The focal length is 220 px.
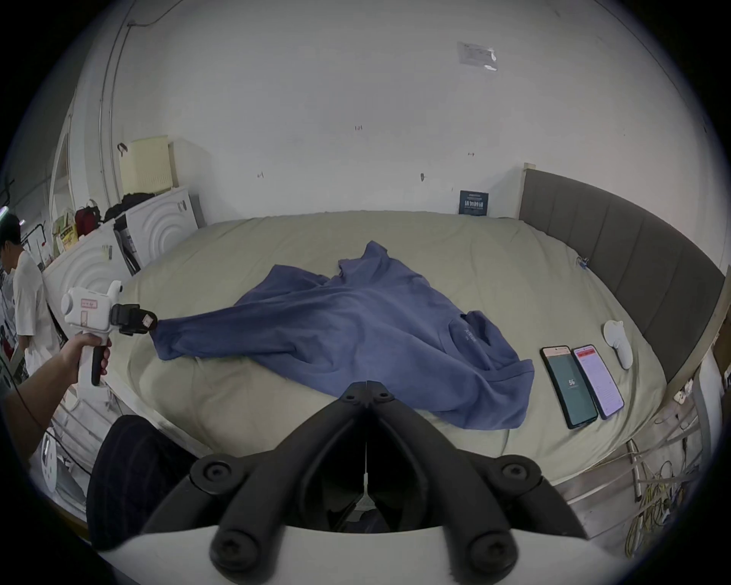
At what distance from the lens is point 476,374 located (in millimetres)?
224

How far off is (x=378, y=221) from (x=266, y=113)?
995 millimetres

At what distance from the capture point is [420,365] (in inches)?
10.50

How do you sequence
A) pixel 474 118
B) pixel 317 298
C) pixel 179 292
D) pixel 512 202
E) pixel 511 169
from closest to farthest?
pixel 317 298 → pixel 179 292 → pixel 474 118 → pixel 511 169 → pixel 512 202

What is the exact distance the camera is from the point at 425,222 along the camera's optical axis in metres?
0.890

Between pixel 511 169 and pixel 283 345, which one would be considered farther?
pixel 511 169

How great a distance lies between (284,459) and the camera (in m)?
0.050

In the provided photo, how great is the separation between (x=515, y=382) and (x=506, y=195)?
48.71 inches

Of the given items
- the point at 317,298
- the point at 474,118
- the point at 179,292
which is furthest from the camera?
the point at 474,118

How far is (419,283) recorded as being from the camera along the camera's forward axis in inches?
17.99

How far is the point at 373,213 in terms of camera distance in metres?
1.031

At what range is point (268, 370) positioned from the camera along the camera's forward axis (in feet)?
1.038

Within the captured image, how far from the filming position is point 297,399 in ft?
0.904

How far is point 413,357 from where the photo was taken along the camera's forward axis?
0.916 feet

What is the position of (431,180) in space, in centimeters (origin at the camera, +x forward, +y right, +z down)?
(105.9, 36.4, -61.9)

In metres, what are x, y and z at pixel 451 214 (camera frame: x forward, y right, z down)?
(1.007, 0.438, -0.398)

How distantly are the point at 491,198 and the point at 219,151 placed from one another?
1.786m

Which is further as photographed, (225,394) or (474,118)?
(474,118)

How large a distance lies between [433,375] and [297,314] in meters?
0.266

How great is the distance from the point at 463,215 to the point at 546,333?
0.842 m

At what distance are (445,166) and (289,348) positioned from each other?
117.1cm

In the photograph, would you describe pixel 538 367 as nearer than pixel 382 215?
Yes

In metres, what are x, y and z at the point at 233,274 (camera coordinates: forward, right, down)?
(0.582, -0.404, -0.055)
